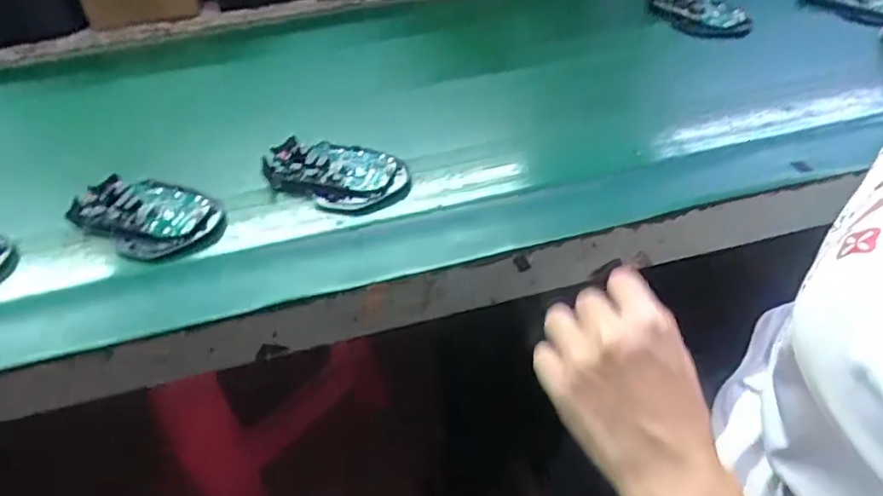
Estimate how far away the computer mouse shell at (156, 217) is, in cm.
43.8
